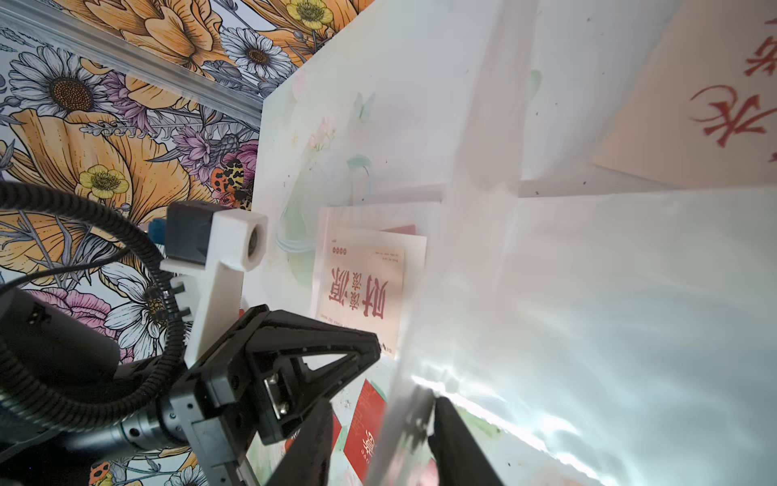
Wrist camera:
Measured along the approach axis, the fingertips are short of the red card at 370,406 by 13 centimetres.
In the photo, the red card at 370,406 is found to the left of the gripper.
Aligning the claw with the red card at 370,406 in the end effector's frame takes 1 centimetre left and 18 centimetres down.
